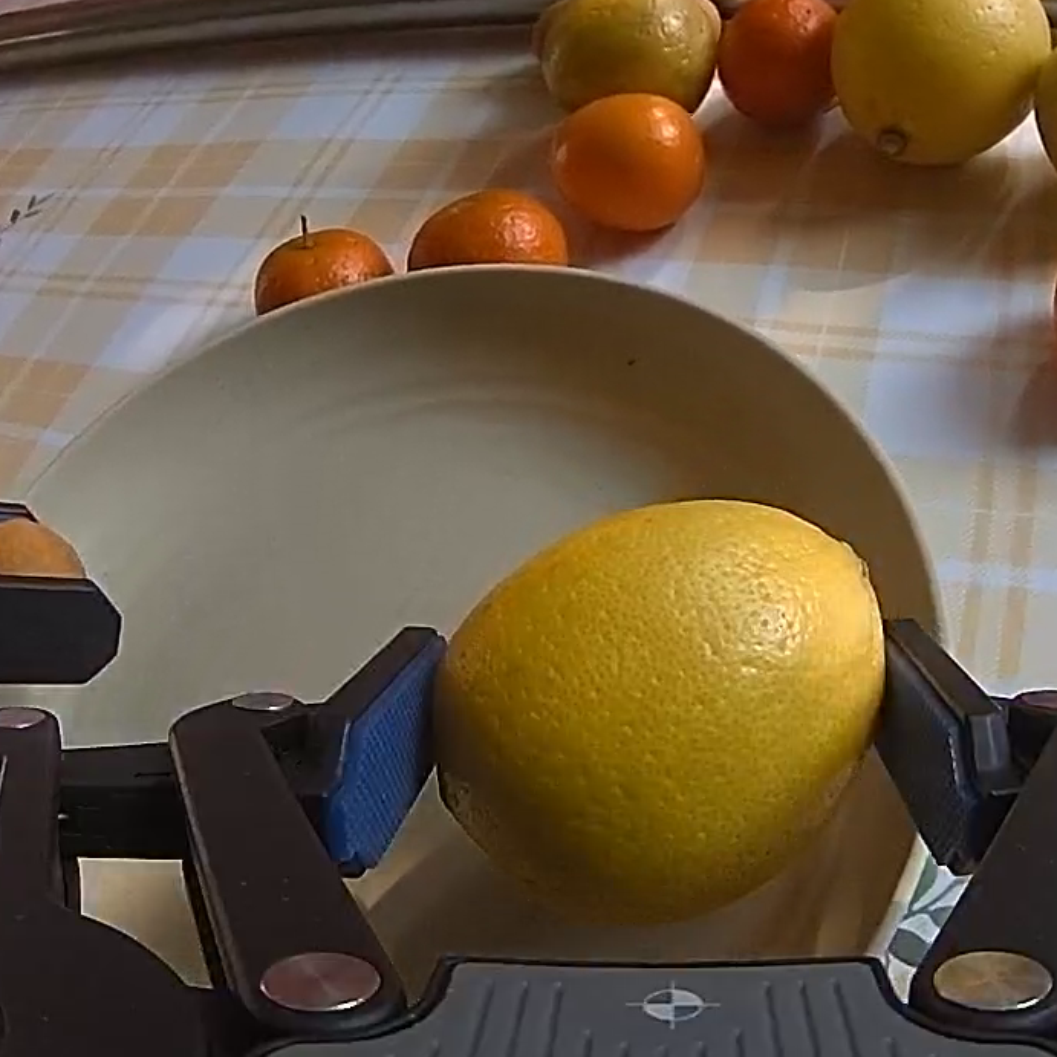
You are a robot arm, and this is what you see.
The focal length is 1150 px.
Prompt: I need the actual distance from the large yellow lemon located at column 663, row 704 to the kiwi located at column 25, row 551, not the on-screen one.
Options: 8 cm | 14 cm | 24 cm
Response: 14 cm

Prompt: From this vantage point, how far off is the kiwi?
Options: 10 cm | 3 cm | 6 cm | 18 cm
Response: 18 cm

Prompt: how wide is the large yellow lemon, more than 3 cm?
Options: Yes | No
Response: Yes

